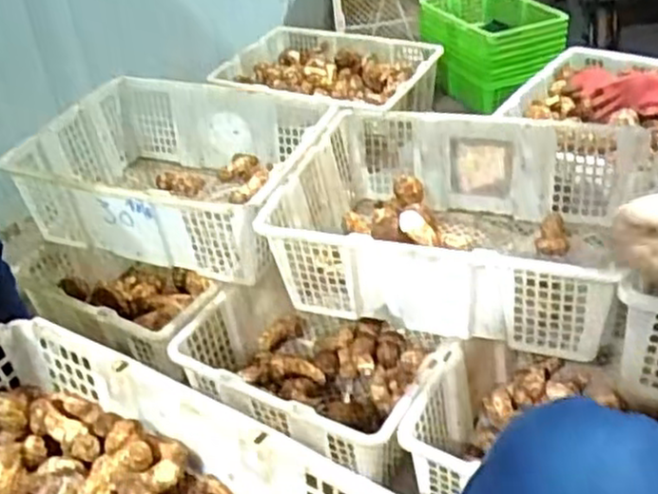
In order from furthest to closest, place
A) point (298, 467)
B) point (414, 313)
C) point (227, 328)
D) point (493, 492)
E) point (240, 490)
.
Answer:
1. point (227, 328)
2. point (414, 313)
3. point (240, 490)
4. point (298, 467)
5. point (493, 492)

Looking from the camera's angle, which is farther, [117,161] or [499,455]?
[117,161]

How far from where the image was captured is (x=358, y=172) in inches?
51.40

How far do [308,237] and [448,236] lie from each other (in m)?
0.29

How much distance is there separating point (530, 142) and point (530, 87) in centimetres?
53.0

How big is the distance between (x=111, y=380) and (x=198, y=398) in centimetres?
10.8

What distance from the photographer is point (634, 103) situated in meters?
1.54

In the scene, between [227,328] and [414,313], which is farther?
[227,328]

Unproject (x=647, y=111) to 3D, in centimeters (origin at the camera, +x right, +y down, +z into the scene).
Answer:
(64.0, -27.3, 152.9)

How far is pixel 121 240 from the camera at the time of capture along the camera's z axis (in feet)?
4.04

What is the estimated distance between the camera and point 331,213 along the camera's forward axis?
49.53 inches

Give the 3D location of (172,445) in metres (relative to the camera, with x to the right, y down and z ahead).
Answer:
(-0.146, 0.185, 0.689)

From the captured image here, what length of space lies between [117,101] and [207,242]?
449 millimetres

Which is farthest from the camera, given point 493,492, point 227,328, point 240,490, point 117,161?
point 117,161

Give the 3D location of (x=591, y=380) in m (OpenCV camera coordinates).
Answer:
(0.399, 0.203, 1.151)

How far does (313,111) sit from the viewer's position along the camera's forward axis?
1332 millimetres

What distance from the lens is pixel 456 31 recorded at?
1.96 meters

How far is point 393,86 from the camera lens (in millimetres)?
1826

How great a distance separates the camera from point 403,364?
3.965 feet

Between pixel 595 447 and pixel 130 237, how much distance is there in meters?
0.89

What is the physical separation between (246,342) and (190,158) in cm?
46.4

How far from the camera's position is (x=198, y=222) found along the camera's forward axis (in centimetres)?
111.2

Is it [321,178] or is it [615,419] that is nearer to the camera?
[615,419]
